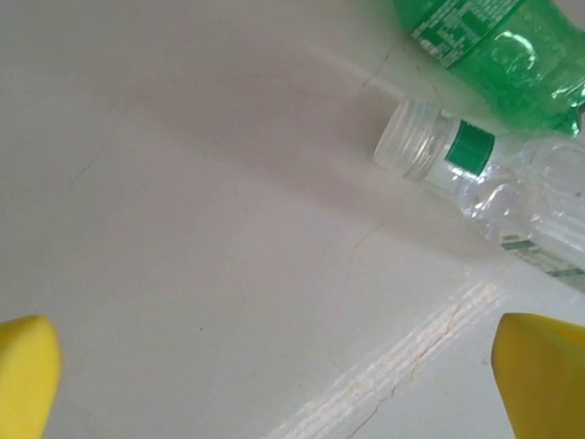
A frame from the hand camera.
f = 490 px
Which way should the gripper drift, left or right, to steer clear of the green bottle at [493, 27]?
Left
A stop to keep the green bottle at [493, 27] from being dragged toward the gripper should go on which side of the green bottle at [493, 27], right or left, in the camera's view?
Left
